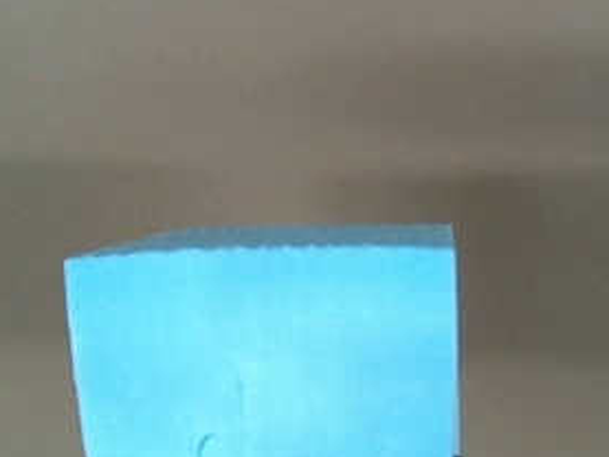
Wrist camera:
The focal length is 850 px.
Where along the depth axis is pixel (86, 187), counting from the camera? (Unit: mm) 307 millimetres
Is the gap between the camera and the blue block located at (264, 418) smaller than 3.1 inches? no
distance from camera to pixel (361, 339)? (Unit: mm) 123 millimetres
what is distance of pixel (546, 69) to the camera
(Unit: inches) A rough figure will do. 11 inches
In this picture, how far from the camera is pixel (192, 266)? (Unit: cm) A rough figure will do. 12 centimetres
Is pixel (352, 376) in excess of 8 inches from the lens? no
